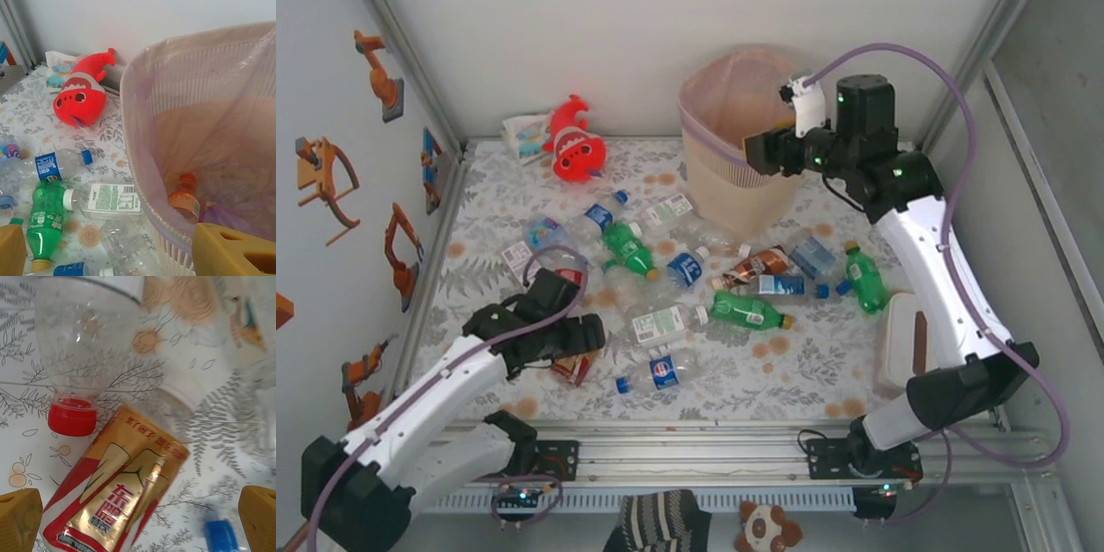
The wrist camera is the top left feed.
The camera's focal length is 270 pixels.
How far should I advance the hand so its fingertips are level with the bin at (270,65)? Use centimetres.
26.9 centimetres along the approach axis.

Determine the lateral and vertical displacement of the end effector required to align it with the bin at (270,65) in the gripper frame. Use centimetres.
Go 20.2 centimetres to the right and 0.8 centimetres up.

